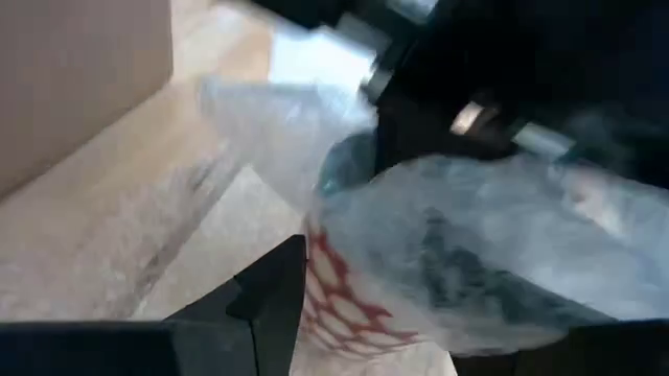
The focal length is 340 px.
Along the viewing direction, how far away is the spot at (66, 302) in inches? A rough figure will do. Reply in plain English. Looks like 6 in.
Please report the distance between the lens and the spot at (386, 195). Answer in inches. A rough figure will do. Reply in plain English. About 4 in.
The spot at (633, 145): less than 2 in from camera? no
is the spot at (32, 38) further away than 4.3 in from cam yes
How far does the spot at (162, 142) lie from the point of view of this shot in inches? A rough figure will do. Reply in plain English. 9 in.
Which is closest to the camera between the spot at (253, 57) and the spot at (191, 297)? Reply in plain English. The closer one is the spot at (191, 297).
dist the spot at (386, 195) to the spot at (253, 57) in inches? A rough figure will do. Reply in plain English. I get 11 in.
